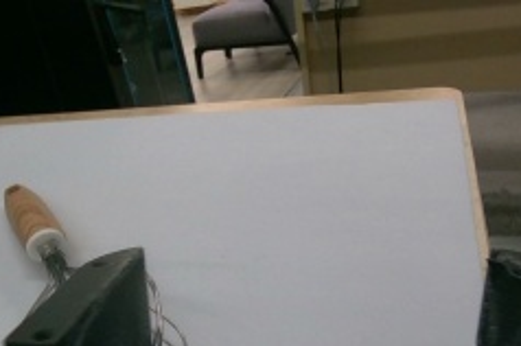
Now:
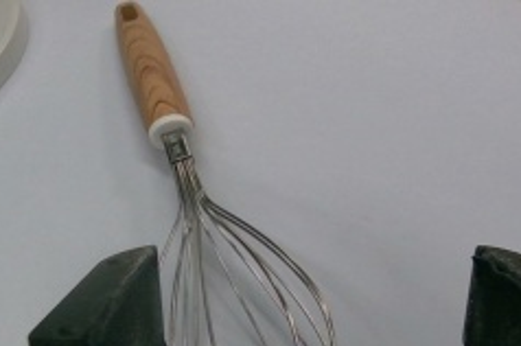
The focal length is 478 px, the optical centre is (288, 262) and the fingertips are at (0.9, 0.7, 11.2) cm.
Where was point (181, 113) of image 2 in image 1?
[52, 228]
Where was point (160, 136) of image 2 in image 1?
[37, 249]
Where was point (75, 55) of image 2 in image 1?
out of view
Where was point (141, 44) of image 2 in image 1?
[19, 201]
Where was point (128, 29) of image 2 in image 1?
[11, 198]
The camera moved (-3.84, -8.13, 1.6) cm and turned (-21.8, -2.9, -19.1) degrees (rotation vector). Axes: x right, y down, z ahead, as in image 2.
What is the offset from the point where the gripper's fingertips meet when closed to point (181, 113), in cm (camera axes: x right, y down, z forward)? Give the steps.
In image 1: (52, 228)
Lens distortion: small
Corrected for the turn = (52, 228) rotated by (21.8, 2.9, 19.1) degrees = (110, -48)
Disparity in y = -48 - 113 = -161 px
Pixels from centre = -48 - 262 = -310 px
Depth = (focal length * move down - pixels from centre * move ahead) / disparity = (478 * (-8.13) - (-310) * 1.6) / (-161) = (-3886.14 - (-496)) / (-161) = -3390.14 / (-161) = 21.1 cm
Right of the camera = (x - centre x) * depth / focal length = (181 - 288) * 21.1 / 478 = -4.7 cm
Down from the camera = (y - centre y) * depth / focal length = (113 - 262) * 21.1 / 478 = -6.6 cm
From the fingertips = (right, down, depth) - fingertips = (-4.7, -6.6, 21.1) - (0.9, 0.7, 11.2) = (-5.6, -7.3, 9.9) cm
Between the fingers? no
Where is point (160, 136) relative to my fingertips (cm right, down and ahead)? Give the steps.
In image 1: (37, 249)
Lens distortion: small
Corrected for the turn = (37, 249) rotated by (21.8, 2.9, 19.1) degrees = (90, -28)
Disparity in y = -28 - 136 = -164 px
Pixels from centre = -28 - 262 = -290 px
Depth = (focal length * move down - pixels from centre * move ahead) / disparity = (478 * (-8.13) - (-290) * 1.6) / (-164) = (-3886.14 - (-464)) / (-164) = -3422.14 / (-164) = 20.9 cm
Right of the camera = (x - centre x) * depth / focal length = (160 - 288) * 20.9 / 478 = -5.6 cm
Down from the camera = (y - centre y) * depth / focal length = (136 - 262) * 20.9 / 478 = -5.5 cm
From the fingertips = (right, down, depth) - fingertips = (-5.6, -5.5, 20.9) - (0.9, 0.7, 11.2) = (-6.5, -6.2, 9.7) cm
Between the fingers? no
